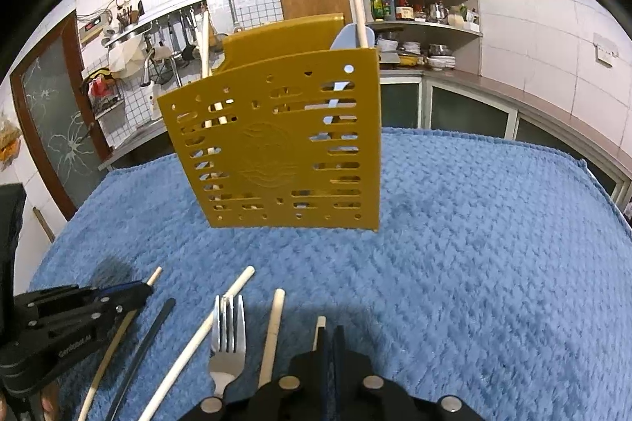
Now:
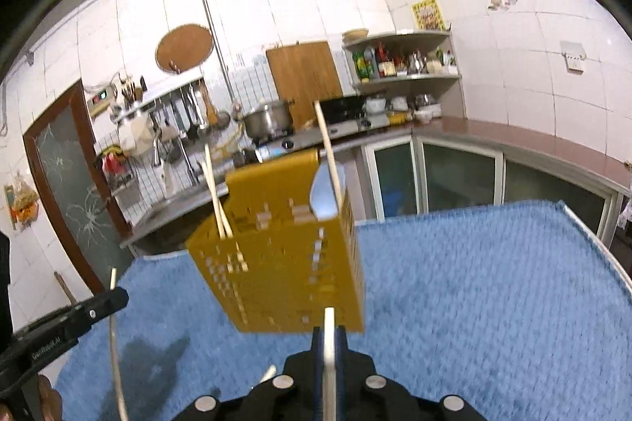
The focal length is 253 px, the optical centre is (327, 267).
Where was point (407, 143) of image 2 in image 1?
[416, 84]
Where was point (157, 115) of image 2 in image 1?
[152, 38]
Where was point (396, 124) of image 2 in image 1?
[406, 65]
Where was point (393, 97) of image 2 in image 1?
[406, 41]
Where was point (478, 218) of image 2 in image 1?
[501, 147]
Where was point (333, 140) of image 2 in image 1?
hidden
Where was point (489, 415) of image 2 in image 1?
[541, 357]
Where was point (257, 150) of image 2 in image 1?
hidden
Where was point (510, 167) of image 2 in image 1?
[522, 127]
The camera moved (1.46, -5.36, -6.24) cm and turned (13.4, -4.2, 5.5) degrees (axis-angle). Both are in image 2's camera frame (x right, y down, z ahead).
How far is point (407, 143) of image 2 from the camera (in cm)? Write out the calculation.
Same point in image 1: (416, 84)
Lens distortion: too large to triangulate
Depth ≈ 116.4 cm
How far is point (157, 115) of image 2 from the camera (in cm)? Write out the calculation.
Same point in image 1: (152, 38)
Lens distortion: too large to triangulate
Depth ≈ 102.5 cm
